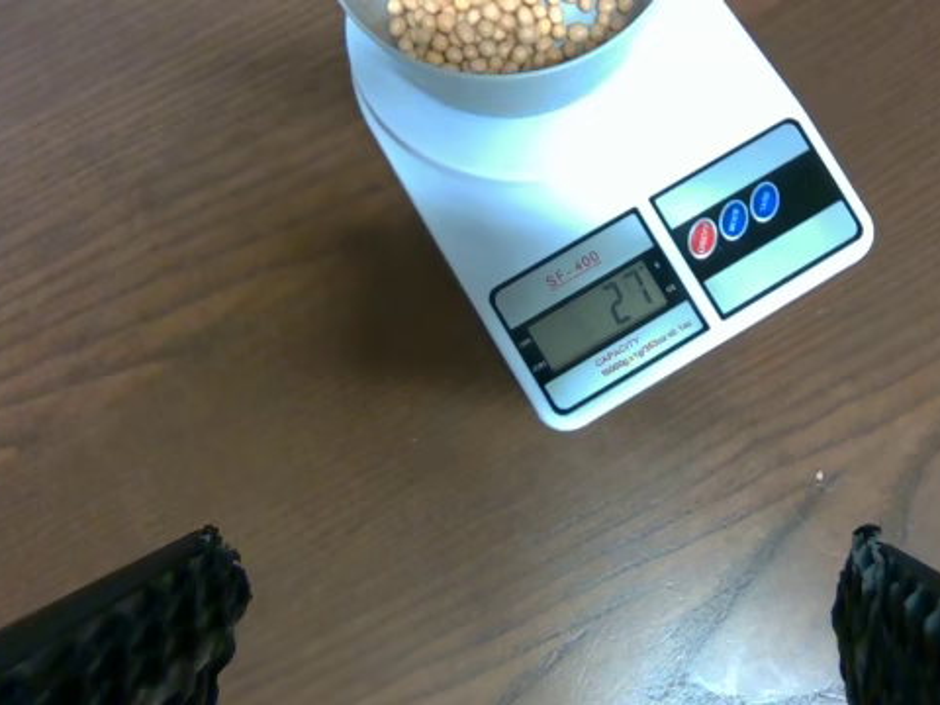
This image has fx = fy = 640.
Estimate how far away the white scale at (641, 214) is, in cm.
25.7
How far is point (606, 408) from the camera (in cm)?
24.2
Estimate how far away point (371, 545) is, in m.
0.251
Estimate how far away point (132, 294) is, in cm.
27.4
